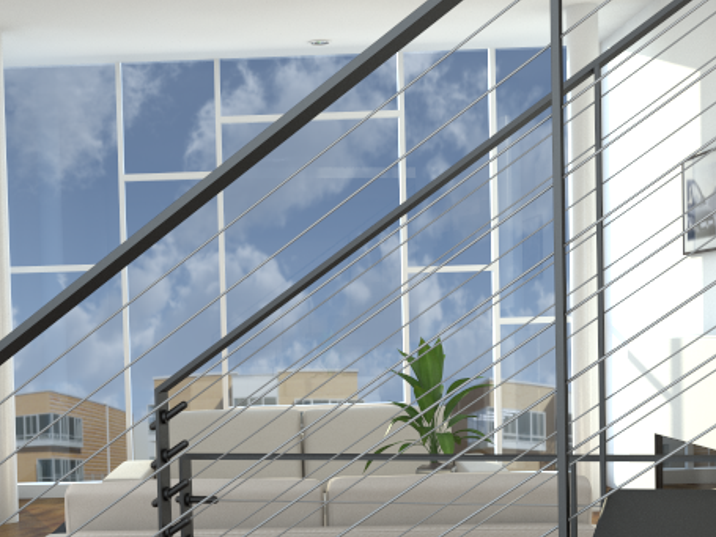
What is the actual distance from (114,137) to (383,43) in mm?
6499

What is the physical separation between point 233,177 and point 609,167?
6.42m

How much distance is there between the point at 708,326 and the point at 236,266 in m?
2.72

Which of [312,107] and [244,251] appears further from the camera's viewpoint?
[244,251]

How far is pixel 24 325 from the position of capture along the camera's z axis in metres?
1.49

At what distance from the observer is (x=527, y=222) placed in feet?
25.9

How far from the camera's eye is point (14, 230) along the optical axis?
769 cm

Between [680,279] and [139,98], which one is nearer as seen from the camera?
[680,279]

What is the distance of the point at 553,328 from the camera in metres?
7.89

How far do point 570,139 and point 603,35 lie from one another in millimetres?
1027

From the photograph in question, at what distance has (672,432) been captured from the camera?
218 inches

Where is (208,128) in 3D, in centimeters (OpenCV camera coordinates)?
(-83, -78, 779)

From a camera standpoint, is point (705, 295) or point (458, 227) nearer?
point (705, 295)

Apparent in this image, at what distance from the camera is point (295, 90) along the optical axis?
25.7ft

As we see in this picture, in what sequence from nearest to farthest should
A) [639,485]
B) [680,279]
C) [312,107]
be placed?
1. [312,107]
2. [639,485]
3. [680,279]

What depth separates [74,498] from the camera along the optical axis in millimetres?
3303

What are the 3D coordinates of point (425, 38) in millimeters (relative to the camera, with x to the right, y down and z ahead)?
(340, -1192, 7520)

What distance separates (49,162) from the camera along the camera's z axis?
772 centimetres

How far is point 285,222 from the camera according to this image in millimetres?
7801

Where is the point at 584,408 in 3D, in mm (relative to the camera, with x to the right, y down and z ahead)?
(1075, 675, 6817)

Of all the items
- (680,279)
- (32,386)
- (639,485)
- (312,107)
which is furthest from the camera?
(32,386)

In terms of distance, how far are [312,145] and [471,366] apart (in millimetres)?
1504

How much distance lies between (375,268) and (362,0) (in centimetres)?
176
